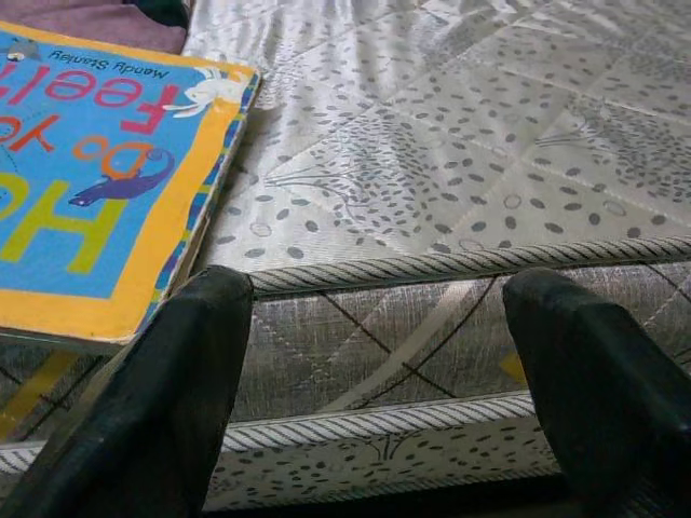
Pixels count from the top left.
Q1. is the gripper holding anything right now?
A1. No, the jaws are open with nothing gripped between them.

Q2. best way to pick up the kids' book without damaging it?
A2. Grip it firmly across its closed thickness so the cover and pages don't flop open or bend.

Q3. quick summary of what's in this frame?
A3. A colorful children's book lies on a patterned grey mattress, with two dark gripper fingers in the foreground and some purple fabric at the top left.

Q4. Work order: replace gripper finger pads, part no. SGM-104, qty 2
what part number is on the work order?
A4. SGM-104

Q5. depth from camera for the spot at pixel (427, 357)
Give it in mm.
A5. 189 mm

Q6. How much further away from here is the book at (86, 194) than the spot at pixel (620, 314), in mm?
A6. 118 mm

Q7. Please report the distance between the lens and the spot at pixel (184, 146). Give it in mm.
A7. 216 mm

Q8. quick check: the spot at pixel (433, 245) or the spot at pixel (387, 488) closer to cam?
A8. the spot at pixel (433, 245)

